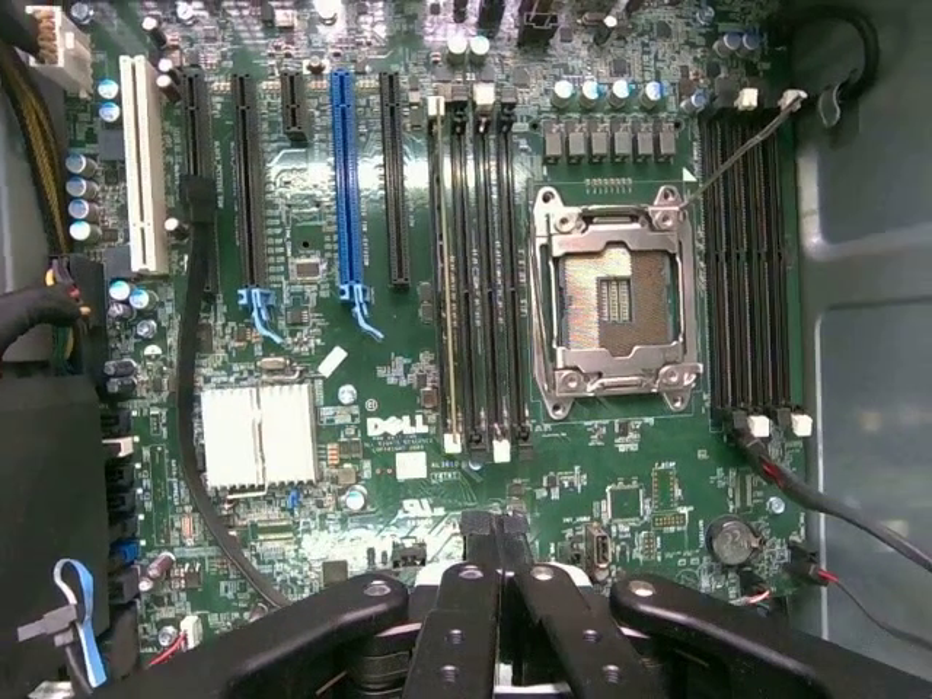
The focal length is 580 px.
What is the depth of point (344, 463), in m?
0.252
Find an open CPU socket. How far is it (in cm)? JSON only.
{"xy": [612, 291], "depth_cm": 25.9}
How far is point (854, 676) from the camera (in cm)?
7.8
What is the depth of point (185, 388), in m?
0.239
